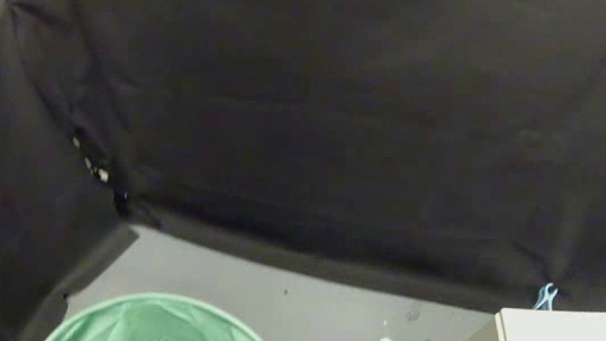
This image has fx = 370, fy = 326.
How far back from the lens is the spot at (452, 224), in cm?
93.1cm

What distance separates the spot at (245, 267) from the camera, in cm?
119.7cm

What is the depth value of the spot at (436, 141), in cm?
77.0cm

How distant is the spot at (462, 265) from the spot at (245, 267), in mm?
725mm

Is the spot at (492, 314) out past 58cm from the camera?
Yes

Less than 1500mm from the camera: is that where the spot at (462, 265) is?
Yes

